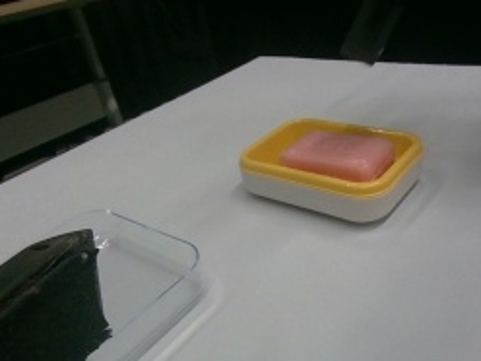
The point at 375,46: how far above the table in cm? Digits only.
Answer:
11.5
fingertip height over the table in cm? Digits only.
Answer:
11.1
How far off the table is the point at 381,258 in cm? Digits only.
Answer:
0.0
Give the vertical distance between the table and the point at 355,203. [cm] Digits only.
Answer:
2.4
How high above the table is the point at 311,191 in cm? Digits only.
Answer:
2.7
